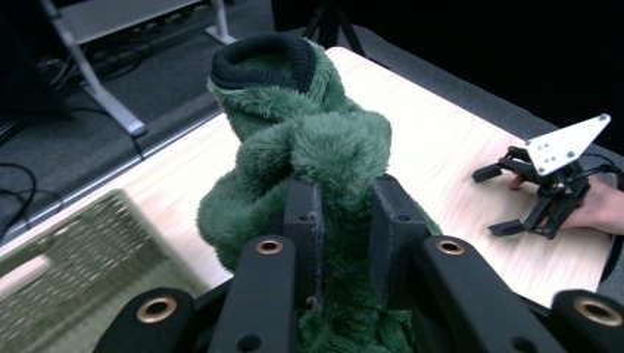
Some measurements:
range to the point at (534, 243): 0.45m
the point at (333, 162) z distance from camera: 0.10m
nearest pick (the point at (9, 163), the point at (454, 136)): the point at (454, 136)
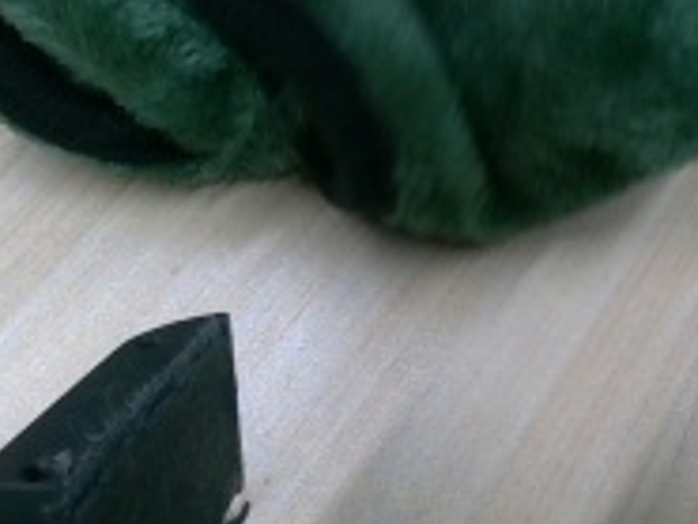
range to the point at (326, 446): 0.13m
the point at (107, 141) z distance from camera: 0.14m
